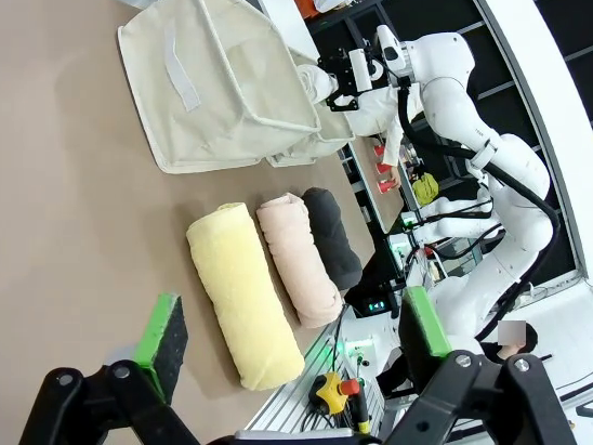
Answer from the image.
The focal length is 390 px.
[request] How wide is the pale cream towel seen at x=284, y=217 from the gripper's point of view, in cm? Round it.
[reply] For the pale cream towel seen at x=284, y=217, the width is 7cm.
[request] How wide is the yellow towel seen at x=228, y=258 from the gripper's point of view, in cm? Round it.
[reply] For the yellow towel seen at x=228, y=258, the width is 7cm.
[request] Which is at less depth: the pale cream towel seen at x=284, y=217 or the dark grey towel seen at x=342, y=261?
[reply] Of the two, the pale cream towel seen at x=284, y=217 and the dark grey towel seen at x=342, y=261, the one nearest the camera is the pale cream towel.
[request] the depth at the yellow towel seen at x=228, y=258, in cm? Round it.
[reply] The estimated depth of the yellow towel seen at x=228, y=258 from the camera is 43cm.
